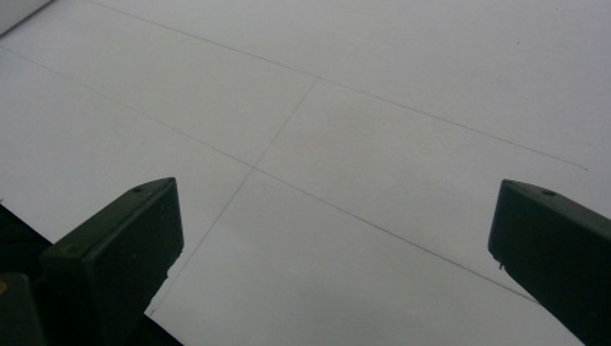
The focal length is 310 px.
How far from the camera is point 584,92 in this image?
0.217 m

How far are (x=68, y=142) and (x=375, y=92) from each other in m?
0.246

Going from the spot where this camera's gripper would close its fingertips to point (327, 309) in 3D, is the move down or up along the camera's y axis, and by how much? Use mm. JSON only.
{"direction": "down", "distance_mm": 68}

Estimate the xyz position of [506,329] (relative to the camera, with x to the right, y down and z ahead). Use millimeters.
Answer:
(102, 79, 157)

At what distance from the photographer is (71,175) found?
0.233 metres

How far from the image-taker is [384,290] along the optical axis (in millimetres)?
172

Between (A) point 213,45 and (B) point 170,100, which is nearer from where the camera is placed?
(B) point 170,100

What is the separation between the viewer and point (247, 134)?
0.233 metres

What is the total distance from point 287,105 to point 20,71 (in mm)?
268

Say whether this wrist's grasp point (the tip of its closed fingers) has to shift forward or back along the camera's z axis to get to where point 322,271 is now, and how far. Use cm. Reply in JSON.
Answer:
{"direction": "forward", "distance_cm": 6.8}

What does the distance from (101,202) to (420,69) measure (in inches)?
10.03

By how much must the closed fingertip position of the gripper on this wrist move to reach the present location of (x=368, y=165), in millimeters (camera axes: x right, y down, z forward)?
(33, -12, 97)

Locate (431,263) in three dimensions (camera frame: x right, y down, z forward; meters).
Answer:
(0.071, 0.051, 0.176)

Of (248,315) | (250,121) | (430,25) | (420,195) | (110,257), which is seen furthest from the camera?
(430,25)

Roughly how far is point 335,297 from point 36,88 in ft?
1.048

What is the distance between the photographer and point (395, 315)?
0.544ft

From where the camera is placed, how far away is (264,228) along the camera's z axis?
0.197m

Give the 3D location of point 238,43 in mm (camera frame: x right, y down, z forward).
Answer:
(-60, -116, 282)

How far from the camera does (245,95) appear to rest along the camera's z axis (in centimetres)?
25.1

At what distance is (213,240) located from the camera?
0.197 metres

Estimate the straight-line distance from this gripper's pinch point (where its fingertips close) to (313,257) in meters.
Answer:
0.085

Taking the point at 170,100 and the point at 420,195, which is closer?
the point at 420,195

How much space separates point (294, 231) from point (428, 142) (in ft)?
0.356

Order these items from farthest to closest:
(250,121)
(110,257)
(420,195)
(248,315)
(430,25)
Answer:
1. (430,25)
2. (250,121)
3. (420,195)
4. (248,315)
5. (110,257)

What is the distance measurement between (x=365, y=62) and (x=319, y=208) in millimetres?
131

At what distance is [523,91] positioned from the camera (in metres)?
0.223
